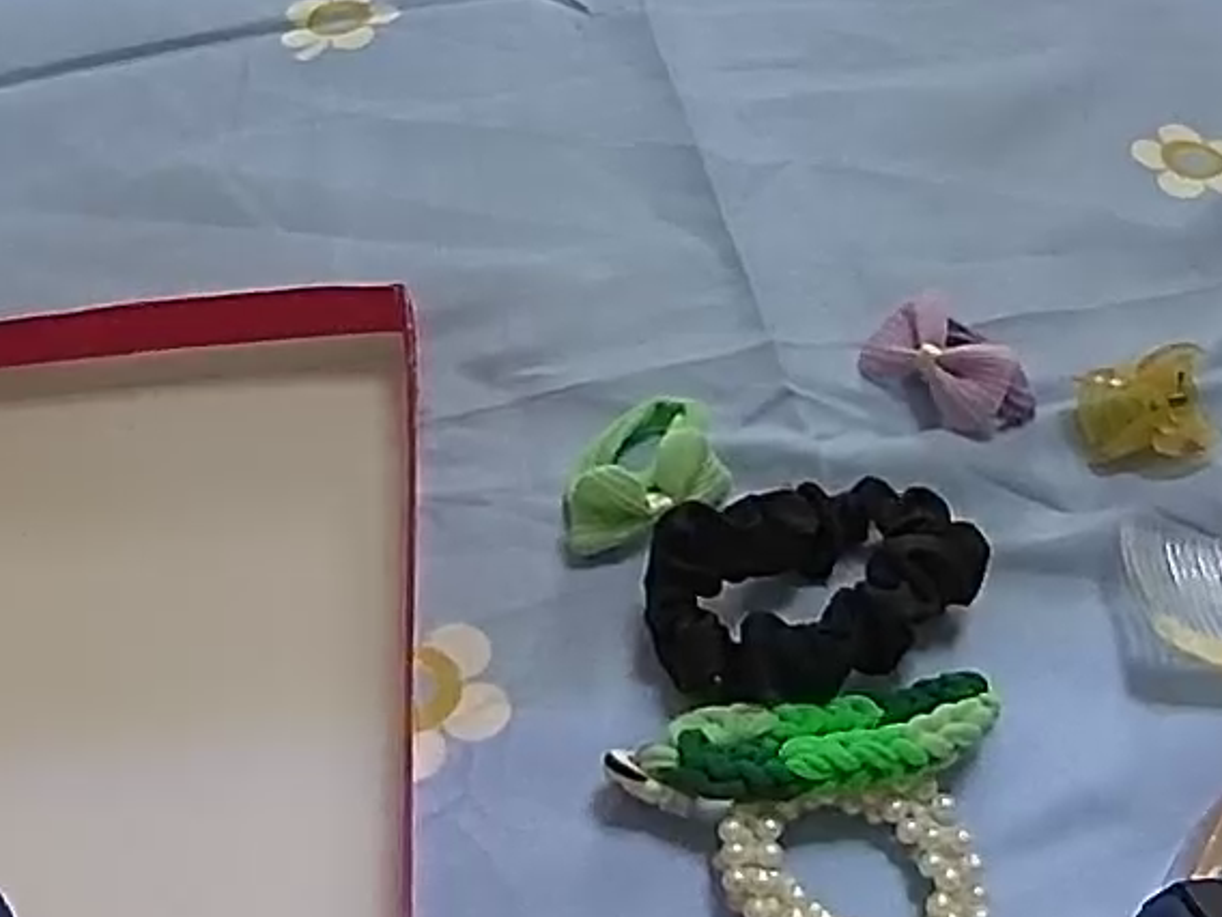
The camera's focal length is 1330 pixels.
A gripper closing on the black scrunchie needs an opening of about 8.1 centimetres.
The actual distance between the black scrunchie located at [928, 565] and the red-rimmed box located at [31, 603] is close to 23.1 centimetres.
